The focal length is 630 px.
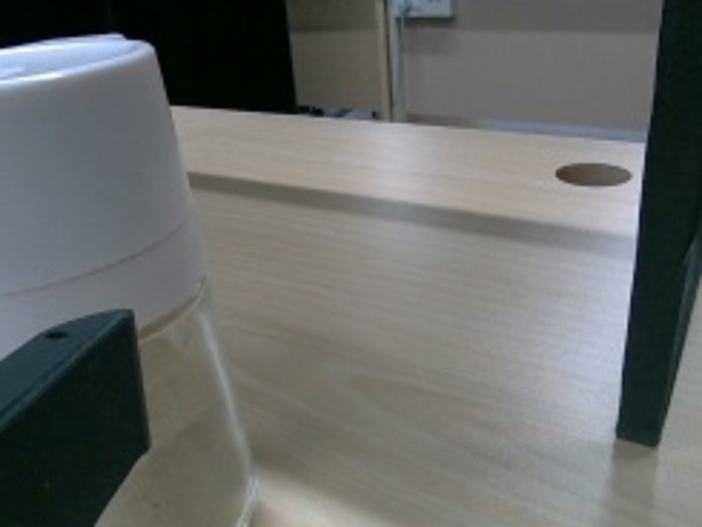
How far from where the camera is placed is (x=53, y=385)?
0.231 feet

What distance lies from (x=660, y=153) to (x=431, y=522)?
5.38 inches

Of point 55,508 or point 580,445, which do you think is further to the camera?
point 580,445

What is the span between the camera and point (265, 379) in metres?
0.278

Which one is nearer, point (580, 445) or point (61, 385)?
point (61, 385)

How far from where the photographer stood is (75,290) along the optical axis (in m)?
0.149

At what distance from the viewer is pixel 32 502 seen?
2.65 inches

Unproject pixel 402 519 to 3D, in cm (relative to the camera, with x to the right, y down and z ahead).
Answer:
(1.7, 8.5, 20.2)

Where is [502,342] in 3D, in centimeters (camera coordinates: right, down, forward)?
(7.1, 3.7, 28.8)

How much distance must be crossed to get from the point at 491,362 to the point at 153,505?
0.512 feet

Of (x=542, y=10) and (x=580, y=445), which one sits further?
(x=542, y=10)

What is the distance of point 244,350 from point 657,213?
0.628 ft

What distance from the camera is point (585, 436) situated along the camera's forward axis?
0.747 ft

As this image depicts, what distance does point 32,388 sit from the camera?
68mm

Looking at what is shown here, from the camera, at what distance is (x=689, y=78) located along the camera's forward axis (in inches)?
6.74

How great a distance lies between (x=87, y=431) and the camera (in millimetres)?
78

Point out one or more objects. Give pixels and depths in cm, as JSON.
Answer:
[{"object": "white cap", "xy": [50, 273], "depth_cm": 14.6}]

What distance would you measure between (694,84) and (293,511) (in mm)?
182
